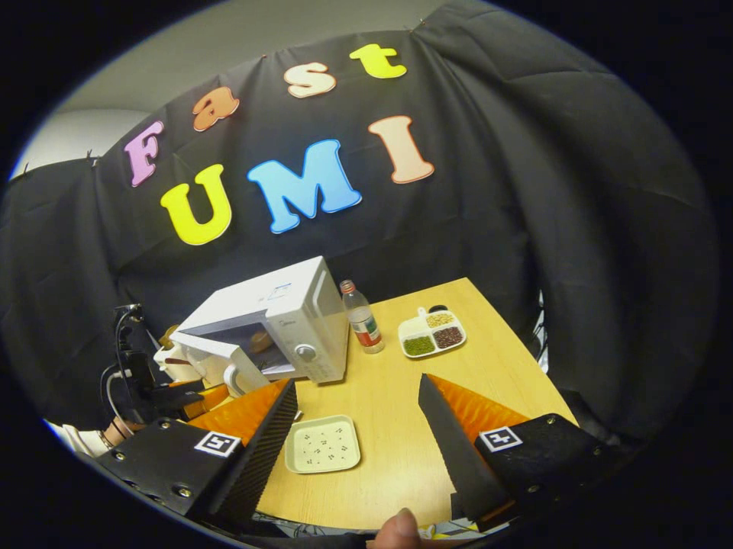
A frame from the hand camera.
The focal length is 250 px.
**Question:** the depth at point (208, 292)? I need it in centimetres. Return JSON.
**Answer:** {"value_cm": 82.9}

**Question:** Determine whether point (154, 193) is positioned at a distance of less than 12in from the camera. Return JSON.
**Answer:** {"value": false}

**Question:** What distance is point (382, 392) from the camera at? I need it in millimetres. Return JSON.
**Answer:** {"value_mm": 451}

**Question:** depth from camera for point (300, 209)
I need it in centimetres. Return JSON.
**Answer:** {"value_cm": 77.2}

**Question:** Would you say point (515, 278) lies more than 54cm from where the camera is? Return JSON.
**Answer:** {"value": true}

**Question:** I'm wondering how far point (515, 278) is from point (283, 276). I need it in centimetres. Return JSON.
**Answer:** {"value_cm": 80.9}

